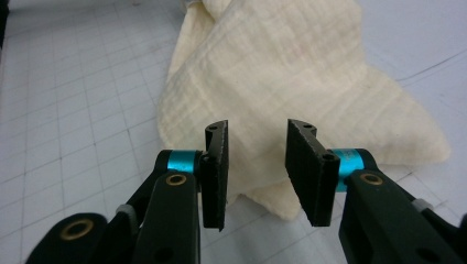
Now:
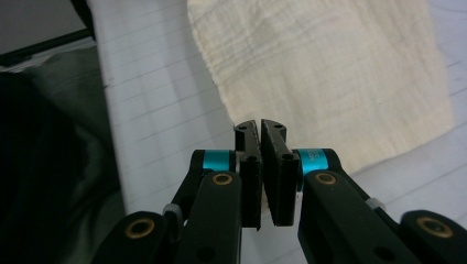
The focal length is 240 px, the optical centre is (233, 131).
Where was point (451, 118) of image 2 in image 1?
hidden
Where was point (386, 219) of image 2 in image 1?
on the gripper
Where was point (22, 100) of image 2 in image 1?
out of view
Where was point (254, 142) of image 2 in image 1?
on the gripper
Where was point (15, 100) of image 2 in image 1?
out of view
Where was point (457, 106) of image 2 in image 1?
hidden
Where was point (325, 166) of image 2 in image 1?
on the gripper
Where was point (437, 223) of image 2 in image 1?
on the gripper
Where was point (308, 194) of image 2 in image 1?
on the gripper
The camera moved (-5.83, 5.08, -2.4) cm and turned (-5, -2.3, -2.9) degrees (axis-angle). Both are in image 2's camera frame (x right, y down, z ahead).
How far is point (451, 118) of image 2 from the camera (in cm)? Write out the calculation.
Match in image 1: hidden, so can't triangulate
Estimated depth ~ 14.5 cm
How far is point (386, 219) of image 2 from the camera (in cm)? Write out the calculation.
Match in image 1: it moves with the camera, so can't triangulate
Estimated depth ~ 5.9 cm
